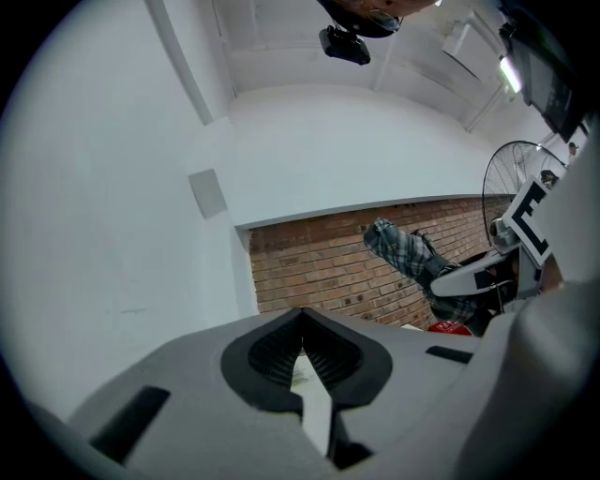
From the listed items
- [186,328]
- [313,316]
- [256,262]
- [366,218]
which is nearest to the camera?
[313,316]

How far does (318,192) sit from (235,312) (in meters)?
0.732

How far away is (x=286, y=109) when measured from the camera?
38.93 inches

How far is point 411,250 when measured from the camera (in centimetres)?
16.8

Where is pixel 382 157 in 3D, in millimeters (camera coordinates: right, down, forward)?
(587, -585, 841)

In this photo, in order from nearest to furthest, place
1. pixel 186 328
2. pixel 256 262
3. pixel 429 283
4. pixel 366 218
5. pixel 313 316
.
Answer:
pixel 313 316 < pixel 429 283 < pixel 186 328 < pixel 256 262 < pixel 366 218

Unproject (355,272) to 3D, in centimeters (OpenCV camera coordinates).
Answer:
(33.3, 19.7, 80.8)

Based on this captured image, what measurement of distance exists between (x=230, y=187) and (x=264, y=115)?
80.4 centimetres

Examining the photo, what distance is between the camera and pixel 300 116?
951mm

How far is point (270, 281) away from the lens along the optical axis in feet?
2.602

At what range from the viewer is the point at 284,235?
2.832ft

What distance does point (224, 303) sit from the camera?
0.557 metres

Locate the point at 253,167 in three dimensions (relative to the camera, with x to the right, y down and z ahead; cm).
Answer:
(-29.2, -45.2, 79.9)

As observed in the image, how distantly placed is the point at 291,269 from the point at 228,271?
1.149ft

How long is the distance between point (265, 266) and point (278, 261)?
0.279 ft

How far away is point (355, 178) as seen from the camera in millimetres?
789

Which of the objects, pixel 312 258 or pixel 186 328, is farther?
pixel 312 258

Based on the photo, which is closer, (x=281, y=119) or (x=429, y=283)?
(x=429, y=283)

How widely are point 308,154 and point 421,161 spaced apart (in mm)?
944

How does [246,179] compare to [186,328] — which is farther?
[246,179]

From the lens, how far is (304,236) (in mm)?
863

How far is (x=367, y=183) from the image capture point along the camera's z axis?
784mm

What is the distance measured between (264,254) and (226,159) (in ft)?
2.009
